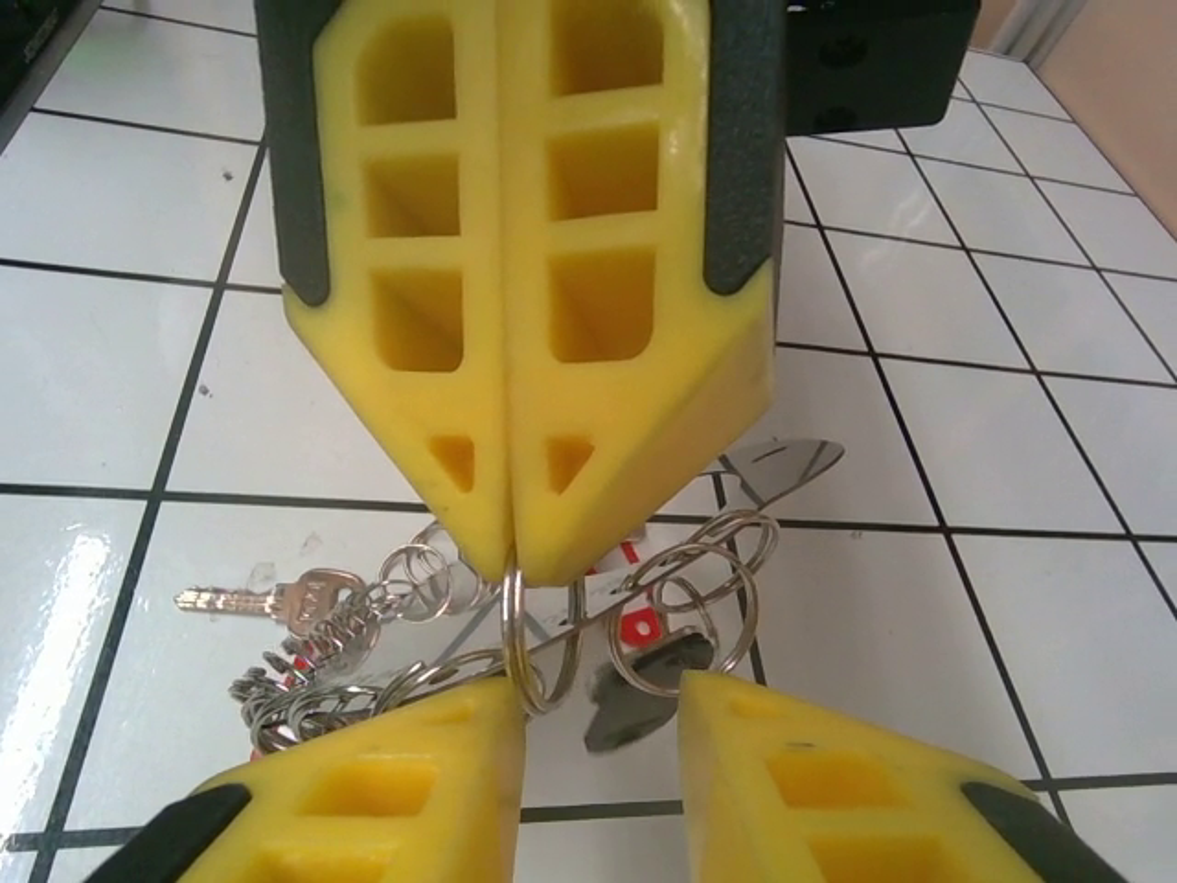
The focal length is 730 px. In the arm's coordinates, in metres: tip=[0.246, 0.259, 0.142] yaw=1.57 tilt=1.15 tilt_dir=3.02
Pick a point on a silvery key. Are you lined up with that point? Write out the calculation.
Silvery key: pixel (251, 600)
Spot straight below the gripper: (472, 876)
Offset right in the image ≈ -0.075 m
Offset up in the image ≈ 0.072 m
Image right, in the arm's axes = (cos(yaw), sin(yaw)) = (cos(1.57), sin(1.57)) = (0.001, 1.000)
Image up, in the arm's axes = (-sin(yaw), cos(yaw)) = (-1.000, 0.001)
Move = offset right × image right + offset up × image up = -0.075 × (0.001, 1.000) + 0.072 × (-1.000, 0.001) = (-0.072, -0.075) m
New position = tip + move = (0.246, 0.259) + (-0.072, -0.075) = (0.174, 0.184) m
Distance to move = √((-0.072)² + (-0.075)²) = 0.104 m
Lined up (within 0.02 m)? 0.104 ≥ 0.02, so no
